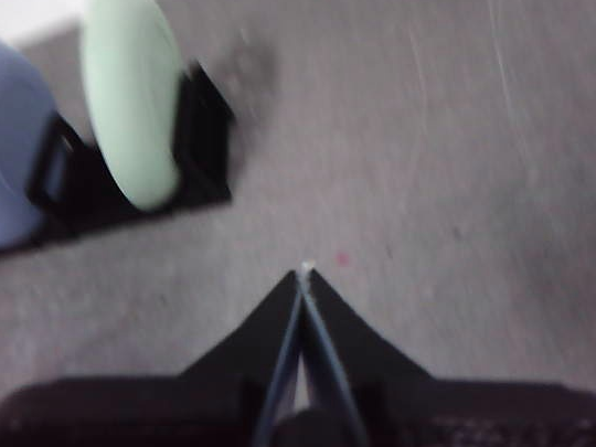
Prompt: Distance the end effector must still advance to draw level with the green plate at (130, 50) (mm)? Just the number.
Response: 247

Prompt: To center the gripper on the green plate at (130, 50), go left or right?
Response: left

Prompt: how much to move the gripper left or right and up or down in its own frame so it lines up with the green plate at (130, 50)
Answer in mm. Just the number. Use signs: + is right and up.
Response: [-122, 34]

